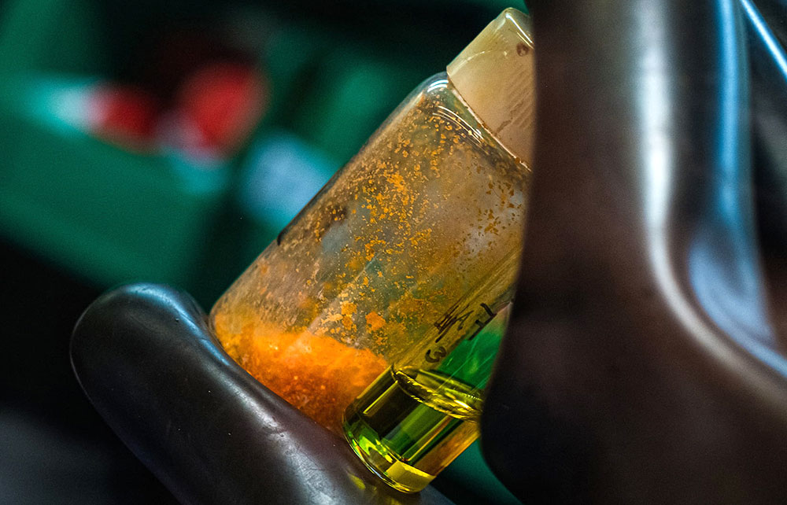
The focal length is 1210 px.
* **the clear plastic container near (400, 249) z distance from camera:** 6.7 inches
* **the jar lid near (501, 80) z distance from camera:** 6.5 inches
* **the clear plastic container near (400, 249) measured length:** 2.5 inches
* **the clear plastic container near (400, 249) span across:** 1.2 inches
